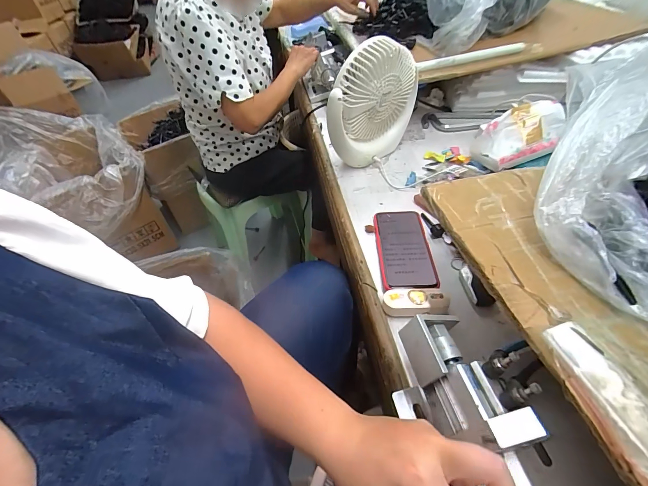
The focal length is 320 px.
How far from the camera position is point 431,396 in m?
0.298

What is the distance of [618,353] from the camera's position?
0.244 m

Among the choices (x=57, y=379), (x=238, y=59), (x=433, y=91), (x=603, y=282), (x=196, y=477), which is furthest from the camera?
(x=433, y=91)

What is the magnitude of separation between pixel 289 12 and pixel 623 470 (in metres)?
1.210

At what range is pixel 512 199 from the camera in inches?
14.66

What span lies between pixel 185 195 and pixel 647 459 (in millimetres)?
1497

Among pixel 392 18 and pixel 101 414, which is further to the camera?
pixel 392 18

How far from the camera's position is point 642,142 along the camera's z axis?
311mm

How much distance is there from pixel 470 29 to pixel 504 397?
0.694 meters

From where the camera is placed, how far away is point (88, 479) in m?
0.159

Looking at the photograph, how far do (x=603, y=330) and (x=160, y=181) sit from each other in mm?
1470

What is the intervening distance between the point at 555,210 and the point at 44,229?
41.7 centimetres

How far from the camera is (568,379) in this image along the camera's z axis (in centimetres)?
23.0

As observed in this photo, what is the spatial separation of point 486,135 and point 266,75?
59.8 centimetres

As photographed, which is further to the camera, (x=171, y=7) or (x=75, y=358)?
(x=171, y=7)

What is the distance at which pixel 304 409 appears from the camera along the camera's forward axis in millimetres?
288

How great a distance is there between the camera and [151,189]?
1291 mm

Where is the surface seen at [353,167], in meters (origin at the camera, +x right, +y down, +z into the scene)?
(0.062, -0.156, 0.655)

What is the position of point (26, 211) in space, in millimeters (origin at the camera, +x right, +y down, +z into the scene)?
(-185, -19, 196)

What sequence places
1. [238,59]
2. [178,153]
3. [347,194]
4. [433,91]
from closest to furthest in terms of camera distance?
[347,194], [238,59], [433,91], [178,153]

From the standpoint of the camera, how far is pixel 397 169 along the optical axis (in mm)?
649

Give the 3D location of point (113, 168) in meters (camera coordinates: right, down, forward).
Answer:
(-0.760, -0.270, 1.139)

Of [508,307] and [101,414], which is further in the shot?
[508,307]
